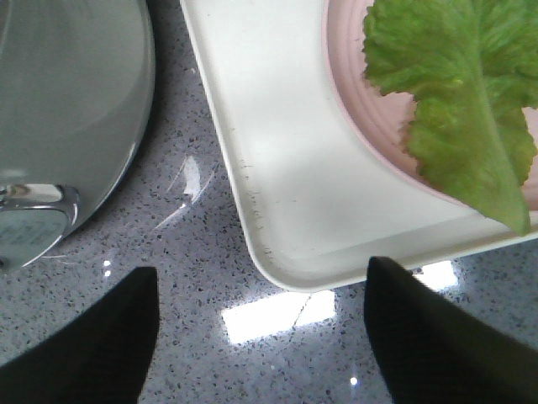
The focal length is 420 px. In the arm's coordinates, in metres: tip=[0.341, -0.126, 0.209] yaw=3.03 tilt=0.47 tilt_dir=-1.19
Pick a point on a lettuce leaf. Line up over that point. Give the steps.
Lettuce leaf: pixel (464, 55)
Where the gripper would land: (305, 241)
Offset right in the picture ≈ 0.083 m
Offset up in the picture ≈ 0.102 m
Picture right, in the arm's axes = (cos(yaw), sin(yaw)) = (cos(3.03), sin(3.03)) = (-0.994, 0.111)
Picture up, in the arm's axes = (-sin(yaw), cos(yaw)) = (-0.111, -0.994)
Move = offset right × picture right + offset up × picture up = 0.083 × (-0.994, 0.111) + 0.102 × (-0.111, -0.994) = (-0.094, -0.092) m
Target = tip + move = (0.341, -0.126) + (-0.094, -0.092) = (0.247, -0.218) m
Distance to move = √((-0.094)² + (-0.092)²) = 0.132 m
Lined up before moving (within 0.02 m)? 0.132 ≥ 0.02, so no
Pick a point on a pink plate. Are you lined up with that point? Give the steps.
Pink plate: pixel (380, 118)
Where the gripper would land: (305, 241)
Offset right in the picture ≈ 0.042 m
Offset up in the picture ≈ 0.074 m
Picture right, in the arm's axes = (cos(yaw), sin(yaw)) = (cos(3.03), sin(3.03)) = (-0.994, 0.111)
Picture up, in the arm's axes = (-sin(yaw), cos(yaw)) = (-0.111, -0.994)
Move = offset right × picture right + offset up × picture up = 0.042 × (-0.994, 0.111) + 0.074 × (-0.111, -0.994) = (-0.050, -0.069) m
Target = tip + move = (0.341, -0.126) + (-0.050, -0.069) = (0.291, -0.195) m
Distance to move = √((-0.050)² + (-0.069)²) = 0.085 m
Lined up (within 0.02 m)? 0.085 ≥ 0.02, so no
